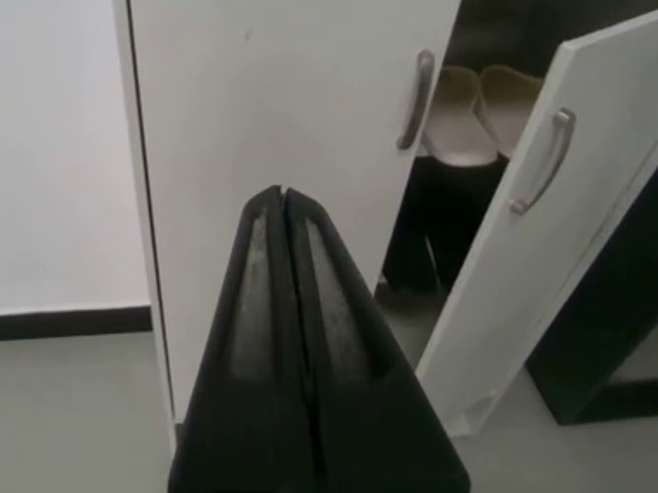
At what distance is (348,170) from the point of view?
482mm

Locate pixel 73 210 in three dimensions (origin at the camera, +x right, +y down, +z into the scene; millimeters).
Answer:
(-359, -51, 756)

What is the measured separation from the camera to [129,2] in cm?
33.0

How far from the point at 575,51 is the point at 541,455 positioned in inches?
30.58

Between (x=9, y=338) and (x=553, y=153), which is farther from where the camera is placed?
(x=9, y=338)

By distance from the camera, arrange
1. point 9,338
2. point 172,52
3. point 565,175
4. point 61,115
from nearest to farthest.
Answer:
point 172,52
point 565,175
point 61,115
point 9,338

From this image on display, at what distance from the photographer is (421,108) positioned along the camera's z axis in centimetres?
44.7

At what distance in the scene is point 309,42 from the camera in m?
0.387

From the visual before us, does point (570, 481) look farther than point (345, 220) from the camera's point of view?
Yes

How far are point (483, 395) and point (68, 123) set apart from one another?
66.5 cm

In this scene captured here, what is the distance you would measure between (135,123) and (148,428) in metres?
0.619

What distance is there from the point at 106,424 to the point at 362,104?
2.218 feet

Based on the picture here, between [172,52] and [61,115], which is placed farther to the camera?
[61,115]

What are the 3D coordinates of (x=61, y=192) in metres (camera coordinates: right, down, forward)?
(-0.365, -0.073, 0.729)

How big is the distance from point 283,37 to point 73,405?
2.385ft

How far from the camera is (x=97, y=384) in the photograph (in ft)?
2.912

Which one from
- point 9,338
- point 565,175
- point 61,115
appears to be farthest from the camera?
point 9,338

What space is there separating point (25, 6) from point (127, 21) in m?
0.318

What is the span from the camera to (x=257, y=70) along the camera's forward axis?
1.278 ft

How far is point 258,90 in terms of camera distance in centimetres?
40.1

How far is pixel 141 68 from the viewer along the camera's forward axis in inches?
14.18

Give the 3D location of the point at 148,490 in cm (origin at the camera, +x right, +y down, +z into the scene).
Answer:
(-26.2, 35.5, 79.9)

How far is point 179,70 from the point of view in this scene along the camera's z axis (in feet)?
1.216
